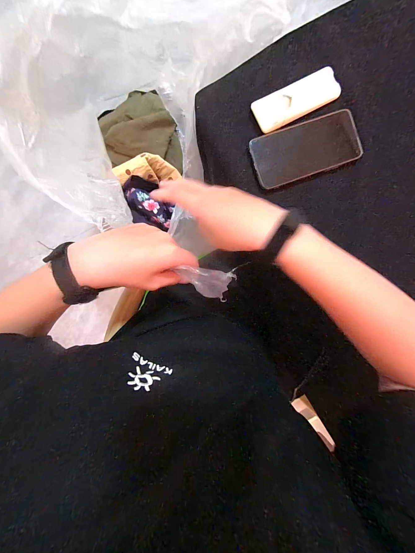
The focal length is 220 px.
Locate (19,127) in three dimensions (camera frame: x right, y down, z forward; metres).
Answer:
(-0.278, -0.223, 0.304)

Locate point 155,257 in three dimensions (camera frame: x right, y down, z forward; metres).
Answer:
(-0.059, -0.025, 0.251)

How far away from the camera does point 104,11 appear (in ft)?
0.95

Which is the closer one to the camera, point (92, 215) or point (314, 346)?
point (92, 215)

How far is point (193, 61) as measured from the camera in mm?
330

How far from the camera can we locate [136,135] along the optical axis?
678 millimetres

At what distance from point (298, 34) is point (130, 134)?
0.53 meters

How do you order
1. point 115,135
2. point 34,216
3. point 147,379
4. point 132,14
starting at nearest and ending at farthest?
point 147,379
point 132,14
point 115,135
point 34,216

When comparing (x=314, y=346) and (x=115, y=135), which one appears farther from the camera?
(x=115, y=135)

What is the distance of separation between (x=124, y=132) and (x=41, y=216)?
26.56 inches

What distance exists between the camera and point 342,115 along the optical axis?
12.87 inches

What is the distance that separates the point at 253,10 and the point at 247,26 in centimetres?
1.7

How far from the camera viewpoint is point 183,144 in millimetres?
396

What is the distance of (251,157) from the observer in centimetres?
32.3

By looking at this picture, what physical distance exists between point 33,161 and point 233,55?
1.174ft

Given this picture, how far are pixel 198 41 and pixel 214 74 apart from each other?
48 millimetres

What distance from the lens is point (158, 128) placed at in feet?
2.29

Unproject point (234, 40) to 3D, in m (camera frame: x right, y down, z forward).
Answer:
(0.040, -0.360, 0.313)

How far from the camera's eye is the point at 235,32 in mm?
305

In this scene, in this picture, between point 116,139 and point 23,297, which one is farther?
point 116,139

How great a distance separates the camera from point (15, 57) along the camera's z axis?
0.882ft

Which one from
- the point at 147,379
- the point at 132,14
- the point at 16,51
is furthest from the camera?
the point at 132,14

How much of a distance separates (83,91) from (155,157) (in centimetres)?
34.4
